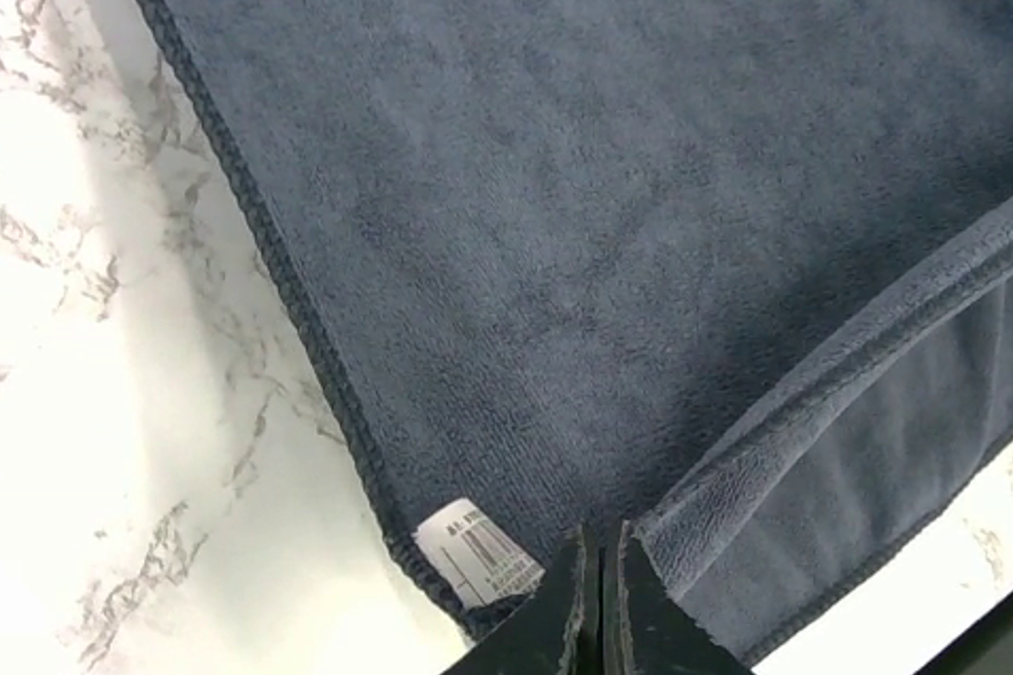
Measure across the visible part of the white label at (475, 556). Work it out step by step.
Actual size: about 1.8 cm
Endpoints: (446, 580), (505, 534)
Size in pixels = sqrt((505 - 446)^2 + (580 - 534)^2) = 75 px
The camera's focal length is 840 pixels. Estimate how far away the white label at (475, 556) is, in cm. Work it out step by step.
Depth = focal length * actual size / size in pixels = 840 * 1.8 / 75 = 20.2 cm
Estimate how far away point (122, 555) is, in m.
0.187
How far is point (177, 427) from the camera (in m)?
0.193
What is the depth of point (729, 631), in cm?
26.2
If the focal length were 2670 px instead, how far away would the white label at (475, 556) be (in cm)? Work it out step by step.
Depth = focal length * actual size / size in pixels = 2670 * 1.8 / 75 = 64.1 cm
